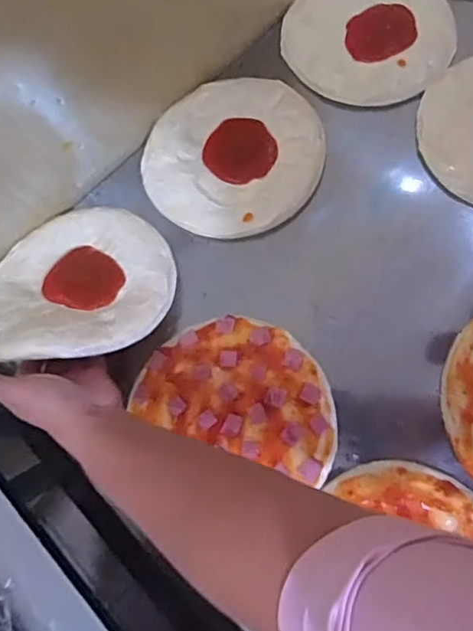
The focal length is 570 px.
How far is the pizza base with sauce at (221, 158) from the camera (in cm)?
63.5
